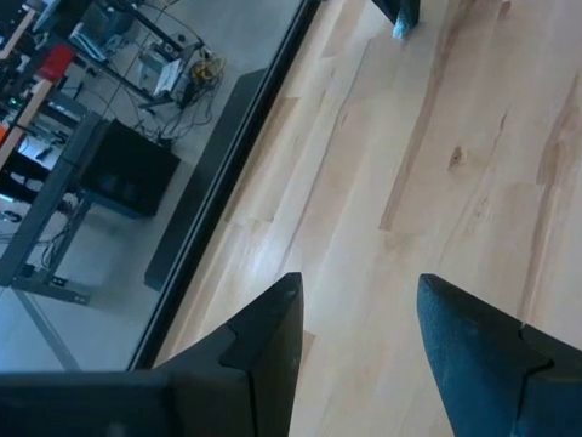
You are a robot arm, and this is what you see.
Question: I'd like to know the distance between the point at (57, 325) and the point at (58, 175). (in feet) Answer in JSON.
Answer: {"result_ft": 3.9}

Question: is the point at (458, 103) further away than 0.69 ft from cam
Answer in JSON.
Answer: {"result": true}

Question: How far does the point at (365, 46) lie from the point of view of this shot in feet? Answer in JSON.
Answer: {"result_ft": 1.4}

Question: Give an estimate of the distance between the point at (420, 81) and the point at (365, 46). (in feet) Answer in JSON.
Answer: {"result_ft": 0.3}

